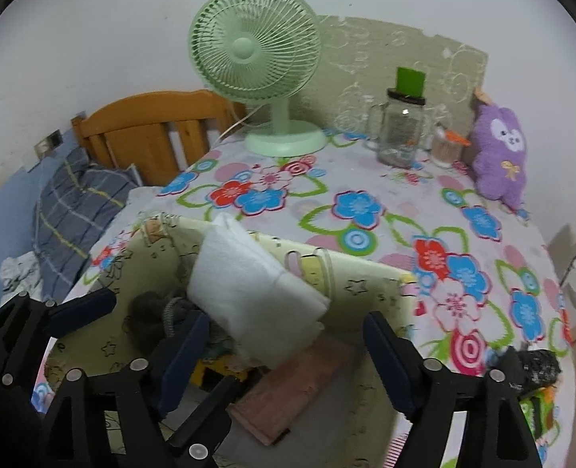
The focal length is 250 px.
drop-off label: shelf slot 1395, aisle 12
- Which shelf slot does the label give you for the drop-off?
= Slot 1395.
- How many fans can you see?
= Just one.
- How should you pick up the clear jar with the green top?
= Grip it gently around the body and keep it upright, as it looks breakable.
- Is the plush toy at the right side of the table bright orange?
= No, it's purple.
- In terms of distance to the camera, which is greater: the spot at (299, 388) or the flowered table at (367, 176)?
= flowered table
